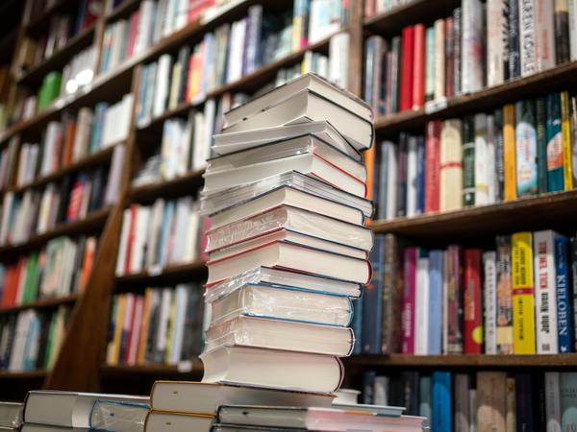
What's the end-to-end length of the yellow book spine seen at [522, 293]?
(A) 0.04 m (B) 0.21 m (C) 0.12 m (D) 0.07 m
B
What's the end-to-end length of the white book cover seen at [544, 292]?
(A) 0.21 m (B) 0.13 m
A
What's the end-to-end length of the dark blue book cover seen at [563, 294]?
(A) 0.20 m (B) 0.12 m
A
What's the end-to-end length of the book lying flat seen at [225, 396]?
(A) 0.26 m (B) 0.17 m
A
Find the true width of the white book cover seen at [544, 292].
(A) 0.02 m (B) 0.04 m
B
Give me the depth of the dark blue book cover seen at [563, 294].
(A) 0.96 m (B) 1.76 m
B
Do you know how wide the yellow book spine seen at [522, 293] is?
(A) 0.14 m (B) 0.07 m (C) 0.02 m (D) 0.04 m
D
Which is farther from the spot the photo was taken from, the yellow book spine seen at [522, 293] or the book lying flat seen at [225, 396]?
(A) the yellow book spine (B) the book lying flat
A
